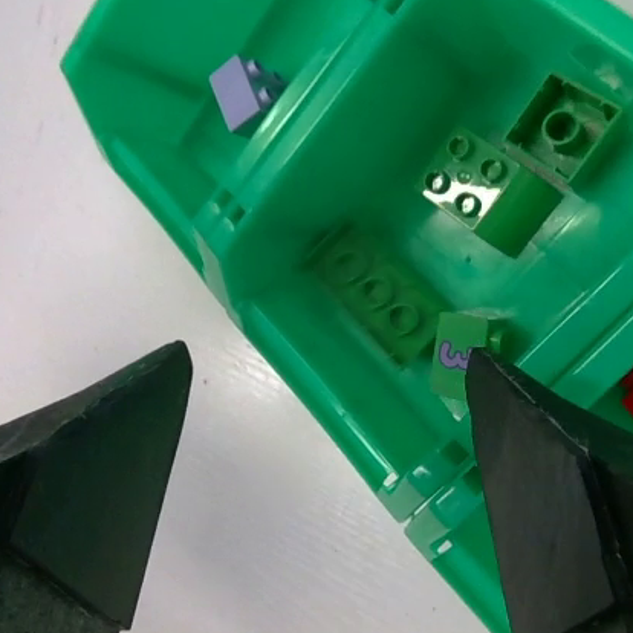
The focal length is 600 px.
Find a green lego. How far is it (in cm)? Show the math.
Location: (384, 295)
Edge pixels: (354, 316), (405, 266)
Size in the image = √((405 - 354)² + (316 - 266)²) = 71 px
Physical size ≈ 3.3 cm
Distance = focal length × physical size / size in the image = 600 × 3.3 / 71 = 27.9 cm
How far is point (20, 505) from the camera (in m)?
0.077
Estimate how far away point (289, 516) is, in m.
0.292
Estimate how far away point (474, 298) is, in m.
0.249
